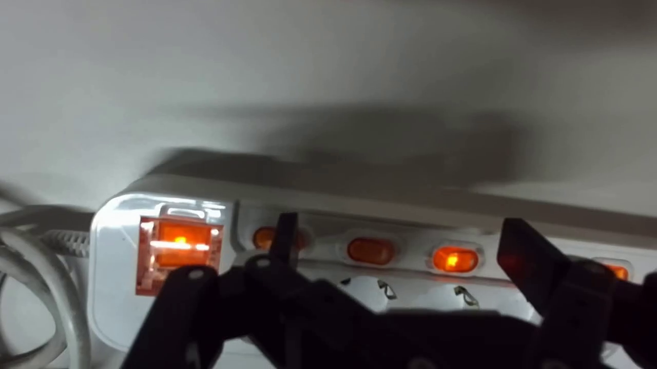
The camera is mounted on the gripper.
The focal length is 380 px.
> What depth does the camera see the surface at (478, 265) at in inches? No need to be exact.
around 7 inches
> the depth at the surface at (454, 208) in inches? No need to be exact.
around 9 inches
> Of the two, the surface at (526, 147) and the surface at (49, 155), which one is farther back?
the surface at (526, 147)
